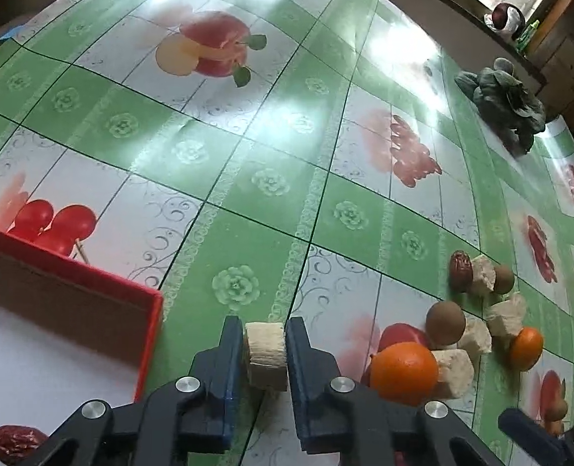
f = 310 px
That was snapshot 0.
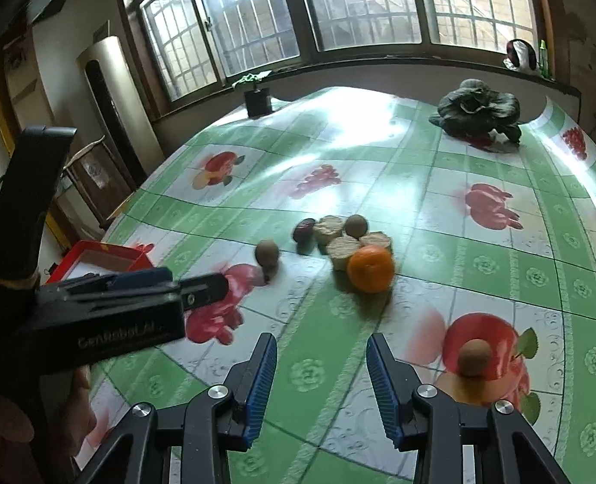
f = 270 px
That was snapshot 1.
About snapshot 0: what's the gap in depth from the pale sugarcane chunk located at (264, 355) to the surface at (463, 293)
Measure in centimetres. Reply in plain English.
The gap is 8.9cm.
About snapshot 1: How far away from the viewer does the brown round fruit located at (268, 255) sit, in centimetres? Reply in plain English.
Approximately 22.7cm.
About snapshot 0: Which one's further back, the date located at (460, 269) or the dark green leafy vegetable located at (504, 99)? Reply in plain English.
Looks like the dark green leafy vegetable.
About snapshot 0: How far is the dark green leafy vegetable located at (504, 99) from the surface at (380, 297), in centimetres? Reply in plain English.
About 43.2cm.
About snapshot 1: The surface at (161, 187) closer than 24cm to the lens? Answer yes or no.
no
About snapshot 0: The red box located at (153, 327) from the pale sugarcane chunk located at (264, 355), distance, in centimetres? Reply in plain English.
Around 4.0cm, point to point.
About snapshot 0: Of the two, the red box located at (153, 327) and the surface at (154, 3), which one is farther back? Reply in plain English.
The surface at (154, 3) lies farther out.
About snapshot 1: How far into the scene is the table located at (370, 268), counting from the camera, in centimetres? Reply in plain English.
Looks like 17.4cm.
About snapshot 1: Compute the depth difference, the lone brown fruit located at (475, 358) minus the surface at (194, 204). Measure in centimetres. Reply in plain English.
Something like -27.9cm.
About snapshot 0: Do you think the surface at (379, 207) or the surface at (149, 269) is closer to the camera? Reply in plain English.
Going with the surface at (149, 269).
